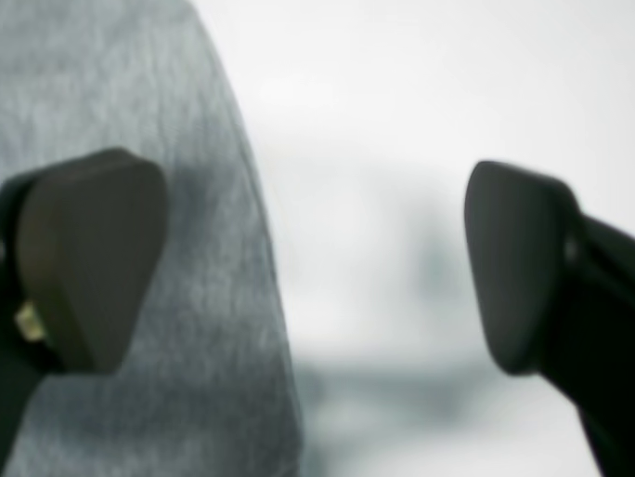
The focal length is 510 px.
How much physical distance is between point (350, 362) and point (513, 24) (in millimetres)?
141

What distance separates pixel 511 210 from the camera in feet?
0.284

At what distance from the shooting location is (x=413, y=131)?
0.187 meters

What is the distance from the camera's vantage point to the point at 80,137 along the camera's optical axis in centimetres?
17.1

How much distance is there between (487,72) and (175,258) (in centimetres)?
13.4

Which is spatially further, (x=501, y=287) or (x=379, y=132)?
(x=379, y=132)

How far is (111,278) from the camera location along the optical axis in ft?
0.274

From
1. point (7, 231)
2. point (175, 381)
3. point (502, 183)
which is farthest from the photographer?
point (175, 381)

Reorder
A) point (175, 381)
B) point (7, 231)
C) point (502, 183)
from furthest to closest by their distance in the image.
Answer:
1. point (175, 381)
2. point (502, 183)
3. point (7, 231)

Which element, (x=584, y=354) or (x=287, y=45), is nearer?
(x=584, y=354)

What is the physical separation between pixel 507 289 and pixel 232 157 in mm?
116

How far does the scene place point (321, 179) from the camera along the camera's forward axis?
0.598ft

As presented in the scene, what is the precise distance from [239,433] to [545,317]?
0.424ft

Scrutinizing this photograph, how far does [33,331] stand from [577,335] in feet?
0.257

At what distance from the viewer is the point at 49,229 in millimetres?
69

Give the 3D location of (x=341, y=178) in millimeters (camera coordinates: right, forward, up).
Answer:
(8, 183, 22)

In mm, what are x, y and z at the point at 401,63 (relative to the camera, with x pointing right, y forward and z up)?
(31, 187, 65)

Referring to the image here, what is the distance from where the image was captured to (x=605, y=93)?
0.198 metres

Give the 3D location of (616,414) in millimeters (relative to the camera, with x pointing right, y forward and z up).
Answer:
(39, 68, -23)

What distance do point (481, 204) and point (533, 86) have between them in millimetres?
119

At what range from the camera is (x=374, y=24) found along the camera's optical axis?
186 mm

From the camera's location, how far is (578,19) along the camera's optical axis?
19.7 cm

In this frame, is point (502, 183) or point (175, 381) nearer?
point (502, 183)
